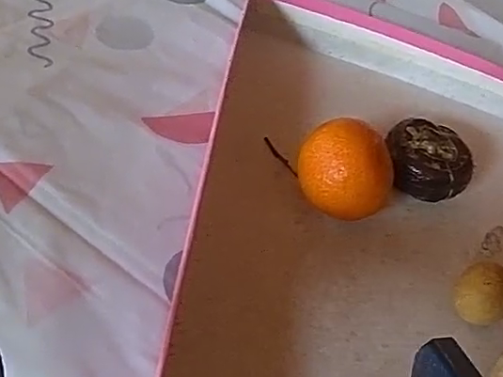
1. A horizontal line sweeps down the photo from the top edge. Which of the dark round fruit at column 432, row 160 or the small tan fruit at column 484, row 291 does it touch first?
The dark round fruit.
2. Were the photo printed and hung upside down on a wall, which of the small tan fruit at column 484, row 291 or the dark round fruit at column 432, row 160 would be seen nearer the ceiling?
The small tan fruit.
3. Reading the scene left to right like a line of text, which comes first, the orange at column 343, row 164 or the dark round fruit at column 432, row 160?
The orange.
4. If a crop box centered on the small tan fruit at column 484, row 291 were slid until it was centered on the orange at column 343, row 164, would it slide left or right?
Left.
